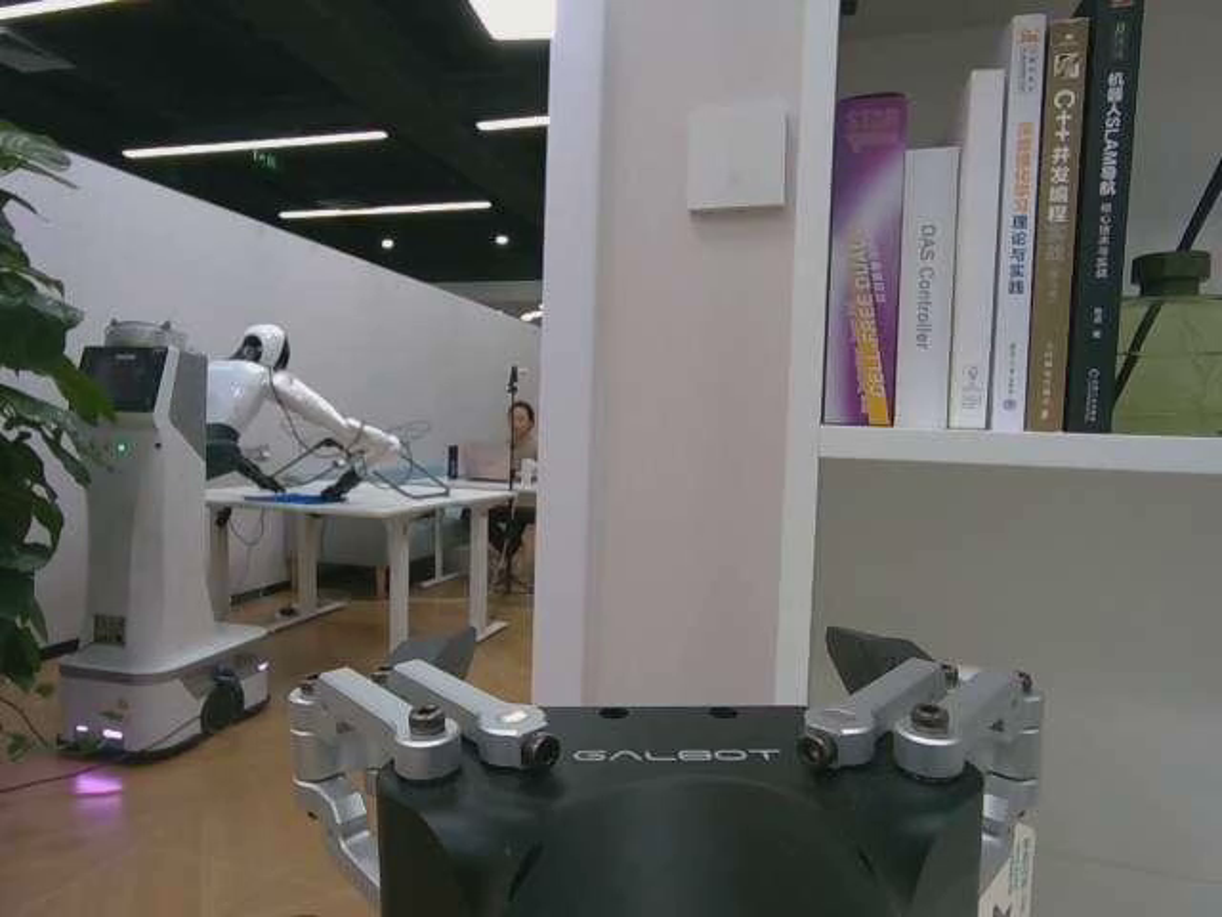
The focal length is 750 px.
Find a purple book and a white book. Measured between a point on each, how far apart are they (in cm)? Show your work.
Purple book: at (871, 123), depth ~ 46.0 cm
White book: at (930, 170), depth ~ 45.2 cm
Gap in the image plane ~ 4.6 cm
Depth gap = 46.0 - 45.2 = 0.8 cm
Distance = sqrt(gap in the image plane**2 + depth gap**2) = sqrt(4.6**2 + 0.8**2) = 4.7 cm
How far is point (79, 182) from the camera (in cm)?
322.8
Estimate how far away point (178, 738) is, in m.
2.33
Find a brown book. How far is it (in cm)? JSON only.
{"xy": [1066, 33], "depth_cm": 42.3}
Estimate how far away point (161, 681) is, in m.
2.26
